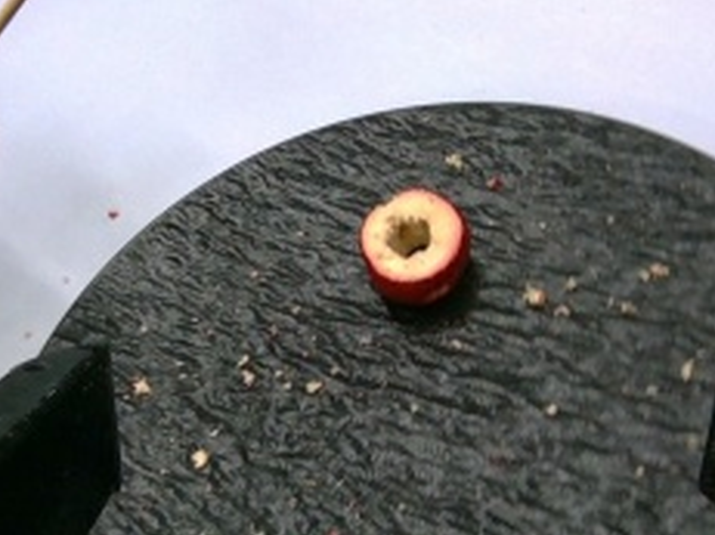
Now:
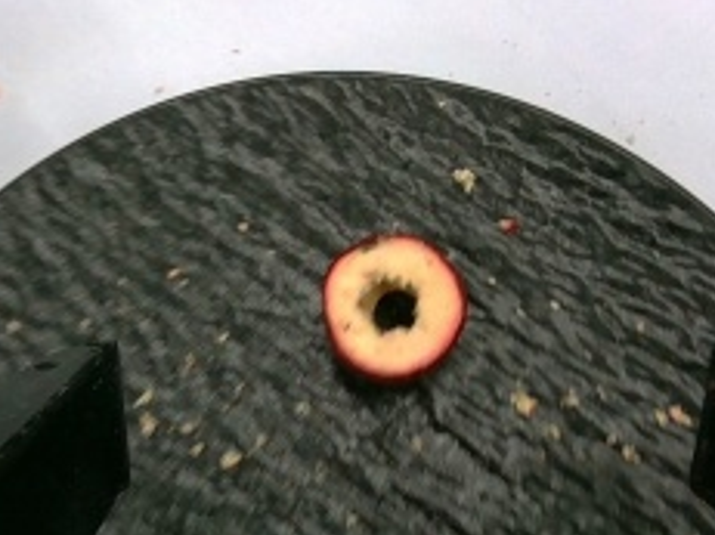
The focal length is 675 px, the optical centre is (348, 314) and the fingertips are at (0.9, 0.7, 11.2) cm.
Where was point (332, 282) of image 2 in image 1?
[365, 231]
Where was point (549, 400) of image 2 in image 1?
[553, 290]
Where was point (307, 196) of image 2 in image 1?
[344, 203]
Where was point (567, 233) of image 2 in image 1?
[542, 176]
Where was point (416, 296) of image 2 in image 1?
[427, 228]
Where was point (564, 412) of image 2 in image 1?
[569, 293]
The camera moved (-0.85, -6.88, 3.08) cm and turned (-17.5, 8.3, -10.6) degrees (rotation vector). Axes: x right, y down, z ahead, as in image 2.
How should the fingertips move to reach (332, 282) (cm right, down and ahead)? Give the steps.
Same point in image 1: (365, 231)
Lens distortion: small
Without the rotation = (365, 231) rotated by (17.5, -8.3, 10.6) degrees = (301, 2)
Parallax in y = 2 − 282 = -280 px
Pixels from centre = 2 − 314 = -312 px
Depth = (focal length × move down − pixels from centre × move ahead) / parallax = (675 × (-6.88) − (-312) × 3.08) / (-280) = (-4644 − (-960.96)) / (-280) = -3683.04 / (-280) = 13.2 cm
Right of the camera = (x − centre x) × depth / focal length = (332 − 348) × 13.2 / 675 = -0.3 cm
Down from the camera = (y − centre y) × depth / focal length = (282 − 314) × 13.2 / 675 = -0.6 cm
From the fingertips = (right, down, depth) − fingertips = (-0.3, -0.6, 13.2) − (0.9, 0.7, 11.2) = (-1.2, -1.3, 2.0) cm
Would closing now pinch that exact spot? no
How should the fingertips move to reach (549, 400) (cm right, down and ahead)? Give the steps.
Same point in image 1: (553, 290)
Lens distortion: small
Without the rotation = (553, 290) rotated by (17.5, -8.3, 10.6) degrees = (478, 111)
Parallax in y = 111 − 400 = -289 px
Pixels from centre = 111 − 314 = -203 px
Depth = (focal length × move down − pixels from centre × move ahead) / parallax = (675 × (-6.88) − (-203) × 3.08) / (-289) = (-4644 − (-625.24)) / (-289) = -4018.76 / (-289) = 13.9 cm
Right of the camera = (x − centre x) × depth / focal length = (549 − 348) × 13.9 / 675 = 4.1 cm
Down from the camera = (y − centre y) × depth / focal length = (400 − 314) × 13.9 / 675 = 1.8 cm
From the fingertips = (right, down, depth) − fingertips = (4.1, 1.8, 13.9) − (0.9, 0.7, 11.2) = (3.2, 1.1, 2.7) cm
Would closing now pinch that exact spot? no
